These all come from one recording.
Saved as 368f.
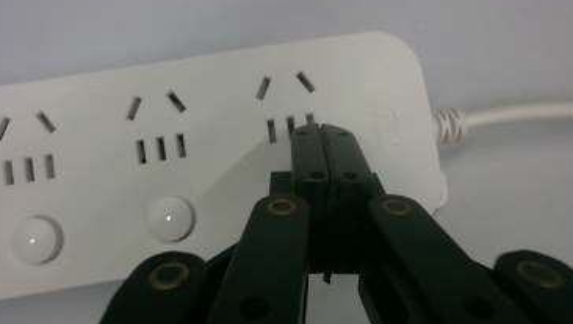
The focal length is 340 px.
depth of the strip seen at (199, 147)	112 mm
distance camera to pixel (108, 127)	112 mm
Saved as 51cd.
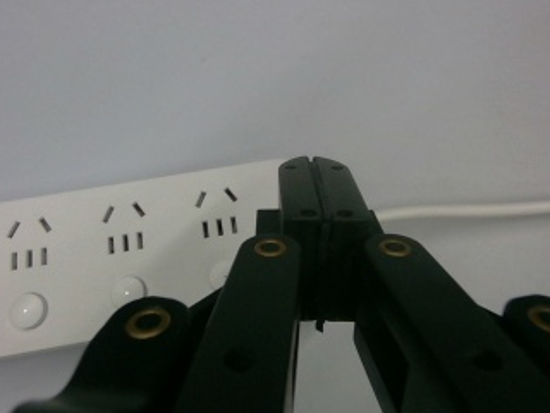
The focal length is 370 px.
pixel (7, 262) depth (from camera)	166 mm
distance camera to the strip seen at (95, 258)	166 mm
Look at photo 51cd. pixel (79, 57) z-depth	231 mm
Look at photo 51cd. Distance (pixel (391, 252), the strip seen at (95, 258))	137 mm
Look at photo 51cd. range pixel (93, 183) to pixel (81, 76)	70 mm
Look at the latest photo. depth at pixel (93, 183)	210 mm
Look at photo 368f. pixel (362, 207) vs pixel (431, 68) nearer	Pixel (362, 207)
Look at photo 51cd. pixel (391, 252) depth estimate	77 mm
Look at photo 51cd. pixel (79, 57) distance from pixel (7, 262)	133 mm
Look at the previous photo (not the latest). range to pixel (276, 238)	66 mm
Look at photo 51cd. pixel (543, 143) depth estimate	211 mm
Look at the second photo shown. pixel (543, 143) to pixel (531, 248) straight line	64 mm
